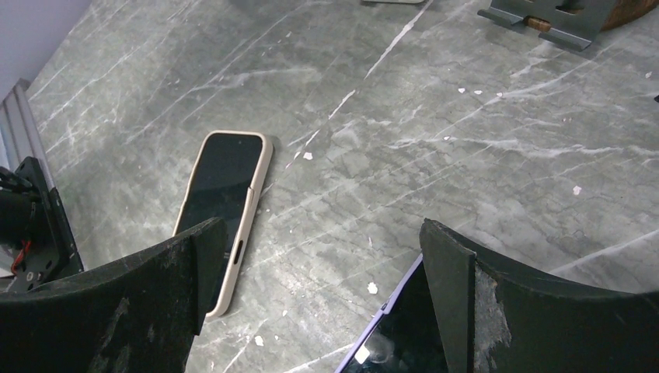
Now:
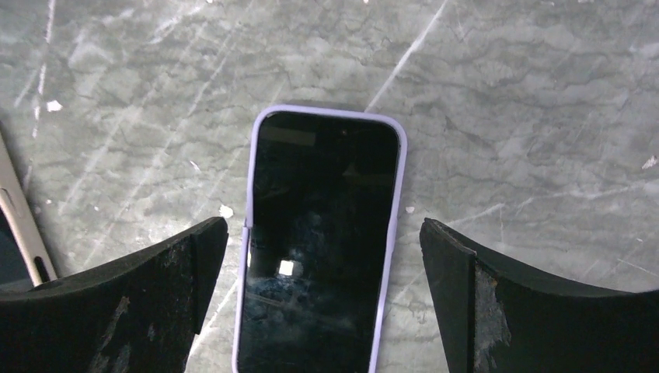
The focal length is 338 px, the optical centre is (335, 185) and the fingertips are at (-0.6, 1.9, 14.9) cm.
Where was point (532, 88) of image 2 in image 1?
out of view
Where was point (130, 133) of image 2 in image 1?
[341, 196]
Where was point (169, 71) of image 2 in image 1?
[390, 170]
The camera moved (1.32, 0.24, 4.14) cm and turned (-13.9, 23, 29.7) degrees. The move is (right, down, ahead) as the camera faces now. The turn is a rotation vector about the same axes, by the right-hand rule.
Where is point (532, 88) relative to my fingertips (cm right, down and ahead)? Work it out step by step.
Same point in image 1: out of view, so can't triangulate
Depth ≈ 16.4 cm
Right of the camera = (x − centre x) × depth ÷ focal length = (532 − 335) × 16.4 ÷ 338 = 9.6 cm
Down from the camera = (y − centre y) × depth ÷ focal length = (88 − 185) × 16.4 ÷ 338 = -4.7 cm
From the fingertips = (right, down, depth) − fingertips = (9.6, -4.7, 16.4) − (-0.6, 1.9, 14.9) = (10.2, -6.6, 1.5) cm
Between the fingers? no
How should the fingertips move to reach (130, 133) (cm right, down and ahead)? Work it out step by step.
Same point in image 1: (341, 196)
Lens distortion: small
With the camera's turn undone = (341, 196) rotated by (13.9, -23, -29.7) degrees = (186, 146)
Parallax in x = 186 − 130 = 56 px
Pixels from centre = 186 − 335 = -149 px
Depth = (focal length × move right − pixels from centre × move ahead) ÷ parallax = (338 × 1.32 − (-149) × 4.14) ÷ 56 = (446.16 − (-616.86)) ÷ 56 = 1063.02 ÷ 56 = 19.0 cm
Right of the camera = (x − centre x) × depth ÷ focal length = (130 − 335) × 19.0 ÷ 338 = -11.5 cm
Down from the camera = (y − centre y) × depth ÷ focal length = (133 − 185) × 19.0 ÷ 338 = -2.9 cm
From the fingertips = (right, down, depth) − fingertips = (-11.5, -2.9, 19.0) − (-0.6, 1.9, 14.9) = (-10.9, -4.8, 4.1) cm
Between the fingers? no
